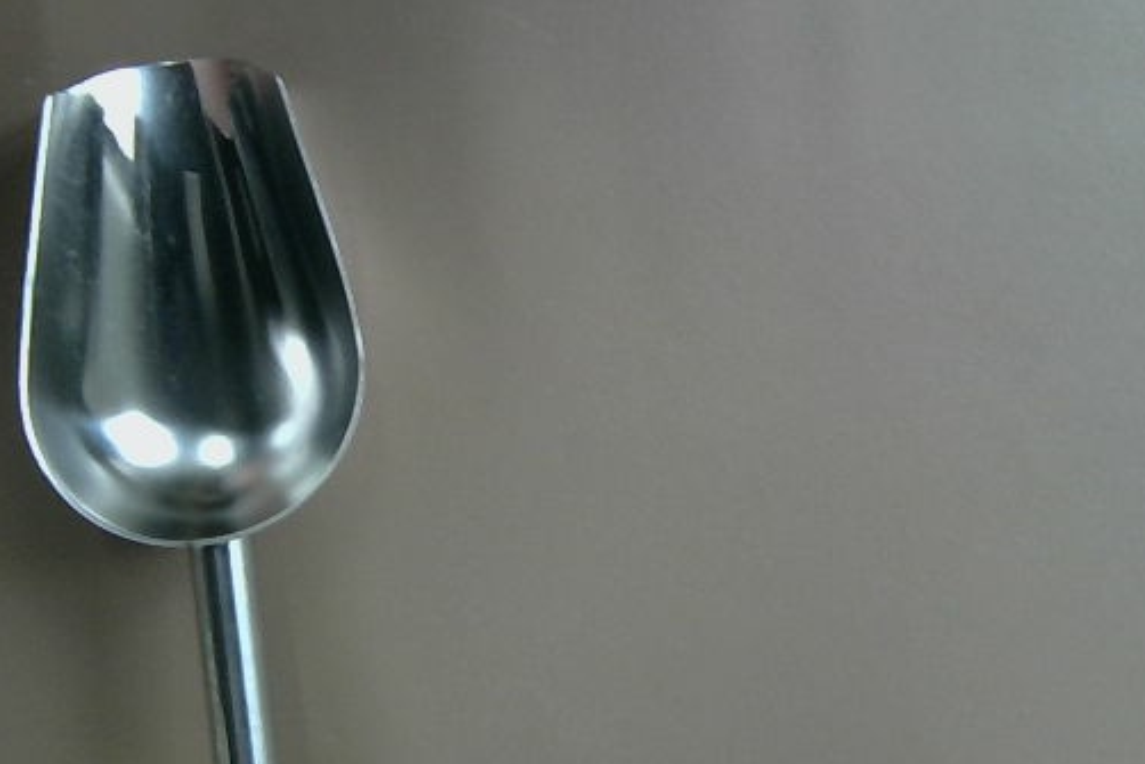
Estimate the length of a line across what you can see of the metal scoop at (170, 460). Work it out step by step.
True size ~ 8.5 cm
Edges: (37, 460), (336, 460)
Size in the image = 336 - 37 = 299 px
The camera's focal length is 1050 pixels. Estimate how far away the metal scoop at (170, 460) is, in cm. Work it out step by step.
Depth = focal length * true size / size in the image = 1050 * 8.5 / 299 = 29.8 cm
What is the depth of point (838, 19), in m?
0.34
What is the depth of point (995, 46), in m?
0.35
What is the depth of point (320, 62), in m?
0.33
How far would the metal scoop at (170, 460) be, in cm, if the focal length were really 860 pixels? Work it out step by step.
Depth = focal length * true size / size in the image = 860 * 8.5 / 299 = 24.4 cm
